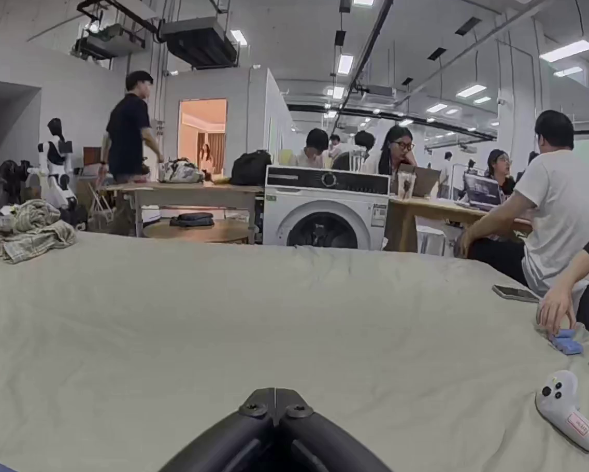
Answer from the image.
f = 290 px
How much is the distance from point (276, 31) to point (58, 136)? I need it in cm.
~650.9 centimetres
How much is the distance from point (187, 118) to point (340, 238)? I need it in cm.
~631.0 centimetres
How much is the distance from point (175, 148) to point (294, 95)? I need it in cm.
~386.5 centimetres
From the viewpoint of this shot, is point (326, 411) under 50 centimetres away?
yep
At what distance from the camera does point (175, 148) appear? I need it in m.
~6.135 metres
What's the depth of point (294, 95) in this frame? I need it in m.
~7.992 metres
